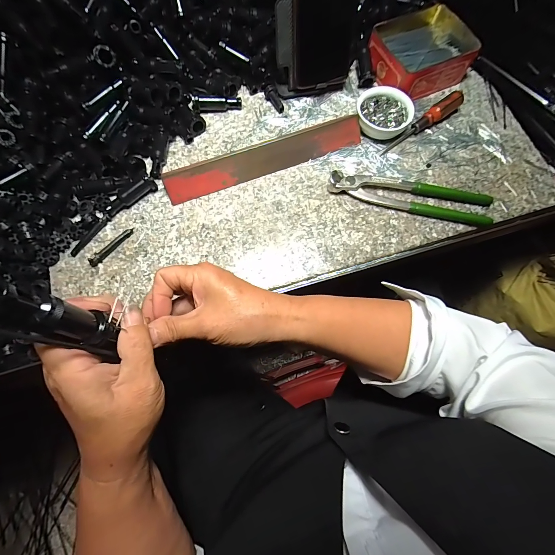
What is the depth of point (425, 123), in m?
0.38
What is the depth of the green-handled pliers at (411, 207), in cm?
36.3
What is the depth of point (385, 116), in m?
0.38
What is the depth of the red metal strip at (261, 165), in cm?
37.3
